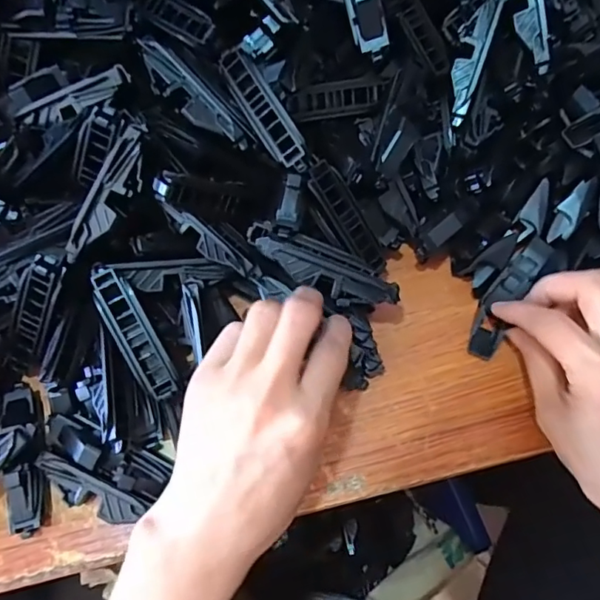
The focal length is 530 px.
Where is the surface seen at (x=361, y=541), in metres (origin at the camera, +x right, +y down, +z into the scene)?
(0.076, 0.300, 0.661)

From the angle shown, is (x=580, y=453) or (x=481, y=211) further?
(x=481, y=211)

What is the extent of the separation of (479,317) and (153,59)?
239mm

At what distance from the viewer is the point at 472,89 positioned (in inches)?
12.72

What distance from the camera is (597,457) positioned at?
9.99 inches

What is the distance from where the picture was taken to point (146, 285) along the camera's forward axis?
0.301m

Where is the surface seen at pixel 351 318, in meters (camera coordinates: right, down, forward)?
(0.028, 0.010, 0.293)

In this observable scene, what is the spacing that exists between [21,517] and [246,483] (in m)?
0.137

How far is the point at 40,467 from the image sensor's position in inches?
11.26

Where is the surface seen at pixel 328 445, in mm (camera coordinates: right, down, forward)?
(17, 84, 304)

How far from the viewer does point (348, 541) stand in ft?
2.154

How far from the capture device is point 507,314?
0.294 meters

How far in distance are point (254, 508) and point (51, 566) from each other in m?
0.134

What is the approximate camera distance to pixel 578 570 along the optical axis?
42.2 centimetres

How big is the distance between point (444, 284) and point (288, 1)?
0.192 metres

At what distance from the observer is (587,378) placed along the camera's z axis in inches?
9.73

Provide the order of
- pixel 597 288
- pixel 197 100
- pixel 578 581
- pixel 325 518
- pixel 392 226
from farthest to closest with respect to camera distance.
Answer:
pixel 325 518
pixel 578 581
pixel 392 226
pixel 197 100
pixel 597 288

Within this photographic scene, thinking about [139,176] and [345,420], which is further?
[345,420]

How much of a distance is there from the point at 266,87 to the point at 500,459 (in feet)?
0.806

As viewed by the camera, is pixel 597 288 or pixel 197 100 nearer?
pixel 597 288

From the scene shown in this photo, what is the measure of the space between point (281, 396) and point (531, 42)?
26.7 centimetres

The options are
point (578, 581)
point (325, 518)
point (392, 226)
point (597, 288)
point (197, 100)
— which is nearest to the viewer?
point (597, 288)

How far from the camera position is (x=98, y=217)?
0.923ft
